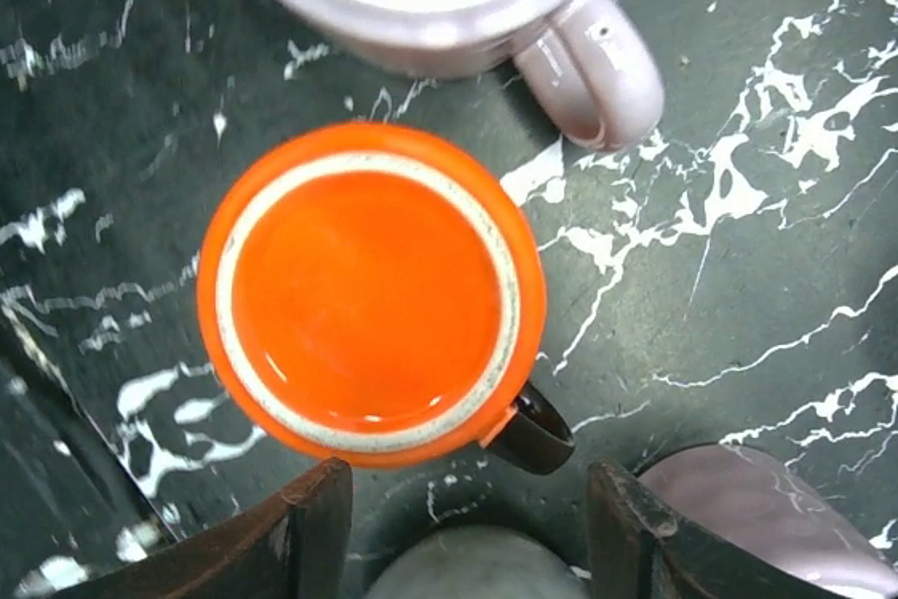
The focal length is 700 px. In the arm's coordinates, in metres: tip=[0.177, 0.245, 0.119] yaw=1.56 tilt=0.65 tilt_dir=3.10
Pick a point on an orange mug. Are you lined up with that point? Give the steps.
Orange mug: pixel (371, 280)
Where the gripper would land if it went straight down: (465, 443)
Gap right in the picture ≈ -0.021 m
Gap up in the picture ≈ 0.040 m
Picture right, in the arm's axes = (cos(yaw), sin(yaw)) = (cos(1.56), sin(1.56)) = (0.011, 1.000)
Picture up, in the arm's axes = (-sin(yaw), cos(yaw)) = (-1.000, 0.011)
Move = gap right × picture right + gap up × picture up = -0.021 × (0.011, 1.000) + 0.040 × (-1.000, 0.011) = (-0.040, -0.021) m
New position = tip + move = (0.177, 0.245) + (-0.040, -0.021) = (0.137, 0.224) m
Length of the move = √((-0.040)² + (-0.021)²) = 0.045 m
Lined up (within 0.02 m)? 0.045 ≥ 0.02, so no
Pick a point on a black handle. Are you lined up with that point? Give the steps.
Black handle: pixel (536, 443)
Where the gripper would land if it went straight down: (465, 443)
Gap right in the picture ≈ 0.019 m
Gap up in the picture ≈ -0.007 m
Picture right, in the arm's axes = (cos(yaw), sin(yaw)) = (cos(1.56), sin(1.56)) = (0.011, 1.000)
Picture up, in the arm's axes = (-sin(yaw), cos(yaw)) = (-1.000, 0.011)
Move = gap right × picture right + gap up × picture up = 0.019 × (0.011, 1.000) + (-0.007) × (-1.000, 0.011) = (0.007, 0.019) m
New position = tip + move = (0.177, 0.245) + (0.007, 0.019) = (0.184, 0.264) m
Length of the move = √(0.007² + 0.019²) = 0.02025 m
Lined up (within 0.02 m)? 0.02025 ≥ 0.02, so no
